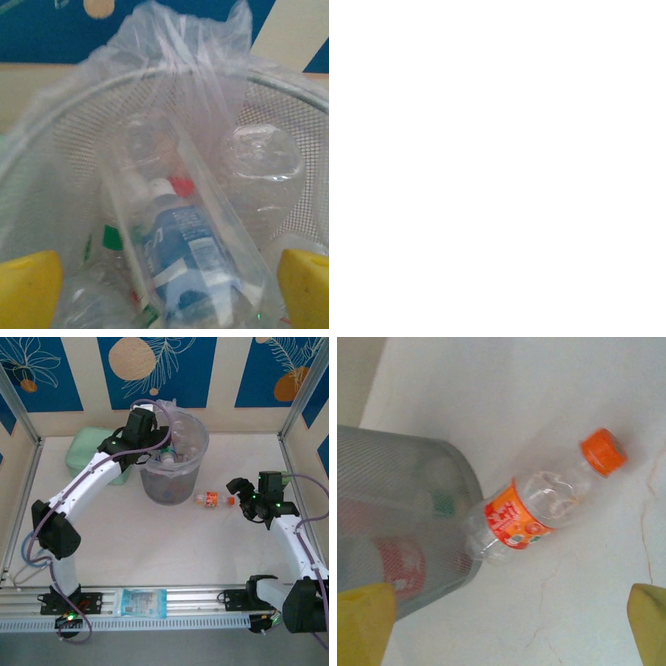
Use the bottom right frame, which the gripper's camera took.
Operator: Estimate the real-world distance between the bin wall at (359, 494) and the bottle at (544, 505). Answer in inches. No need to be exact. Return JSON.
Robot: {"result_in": 6}
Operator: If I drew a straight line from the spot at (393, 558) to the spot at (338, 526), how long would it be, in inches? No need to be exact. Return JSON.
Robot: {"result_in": 2}
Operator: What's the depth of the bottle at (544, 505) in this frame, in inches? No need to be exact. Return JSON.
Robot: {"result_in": 8}
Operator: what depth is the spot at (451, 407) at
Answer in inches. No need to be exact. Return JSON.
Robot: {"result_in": 13}
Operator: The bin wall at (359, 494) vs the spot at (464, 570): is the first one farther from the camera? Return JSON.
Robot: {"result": false}
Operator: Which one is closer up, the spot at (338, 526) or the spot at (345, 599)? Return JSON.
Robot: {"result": "spot at (345, 599)"}
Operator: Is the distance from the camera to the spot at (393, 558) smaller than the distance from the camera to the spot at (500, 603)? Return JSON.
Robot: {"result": true}
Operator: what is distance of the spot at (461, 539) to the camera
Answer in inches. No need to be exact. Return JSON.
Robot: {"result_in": 11}
